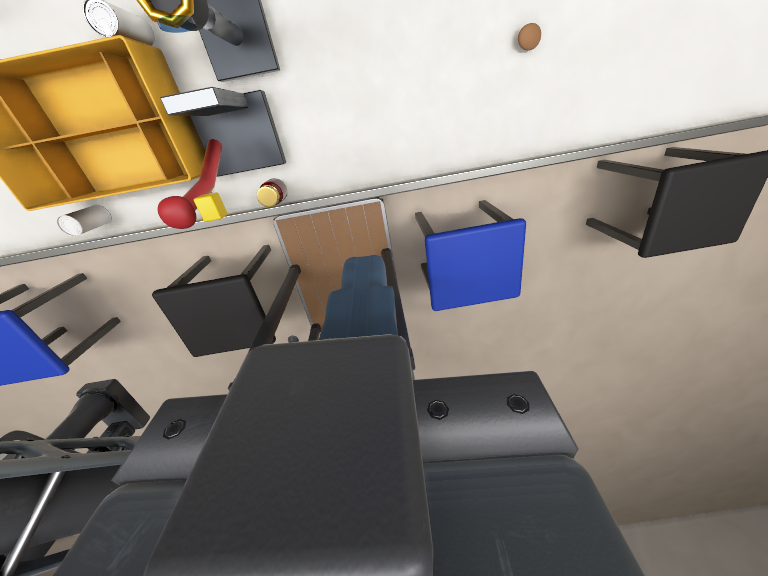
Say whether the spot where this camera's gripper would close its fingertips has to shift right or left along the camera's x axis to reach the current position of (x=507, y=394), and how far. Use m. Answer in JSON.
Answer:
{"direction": "right", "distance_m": 0.038}

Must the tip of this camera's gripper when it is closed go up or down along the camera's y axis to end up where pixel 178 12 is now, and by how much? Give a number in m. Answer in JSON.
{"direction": "up", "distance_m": 0.373}

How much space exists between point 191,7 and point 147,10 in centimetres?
5.8

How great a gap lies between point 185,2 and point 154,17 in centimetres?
5.0

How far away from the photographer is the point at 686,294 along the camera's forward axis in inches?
80.98

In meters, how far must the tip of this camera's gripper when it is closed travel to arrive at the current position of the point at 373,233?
1.420

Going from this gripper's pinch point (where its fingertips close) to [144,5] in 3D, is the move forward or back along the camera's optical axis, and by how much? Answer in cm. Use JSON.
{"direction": "forward", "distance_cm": 23.9}

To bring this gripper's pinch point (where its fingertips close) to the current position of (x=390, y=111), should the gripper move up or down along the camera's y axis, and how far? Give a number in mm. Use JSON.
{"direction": "up", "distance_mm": 432}

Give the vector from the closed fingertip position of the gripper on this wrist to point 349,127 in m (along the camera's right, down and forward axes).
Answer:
(-0.078, -0.399, 0.581)

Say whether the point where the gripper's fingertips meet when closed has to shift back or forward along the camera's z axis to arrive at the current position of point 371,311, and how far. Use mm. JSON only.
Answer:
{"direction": "back", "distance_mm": 47}

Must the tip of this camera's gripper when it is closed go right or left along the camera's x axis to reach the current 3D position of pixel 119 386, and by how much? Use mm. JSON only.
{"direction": "left", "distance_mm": 405}

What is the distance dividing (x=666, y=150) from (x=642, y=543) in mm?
4934

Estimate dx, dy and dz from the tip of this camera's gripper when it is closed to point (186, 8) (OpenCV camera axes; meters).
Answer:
(-0.261, -0.377, 0.243)

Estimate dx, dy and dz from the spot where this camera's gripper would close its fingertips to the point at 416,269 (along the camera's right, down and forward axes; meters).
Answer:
(0.212, -0.110, 1.671)

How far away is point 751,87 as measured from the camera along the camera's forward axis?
0.748 meters

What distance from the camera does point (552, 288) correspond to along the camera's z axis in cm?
196.3

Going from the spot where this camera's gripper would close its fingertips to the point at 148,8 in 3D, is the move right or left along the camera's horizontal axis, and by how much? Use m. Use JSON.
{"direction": "left", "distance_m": 0.311}

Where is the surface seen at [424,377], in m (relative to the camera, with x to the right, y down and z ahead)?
(0.320, 0.706, 2.313)

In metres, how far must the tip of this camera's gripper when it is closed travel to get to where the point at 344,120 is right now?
0.711

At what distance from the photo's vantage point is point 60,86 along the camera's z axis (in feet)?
2.162
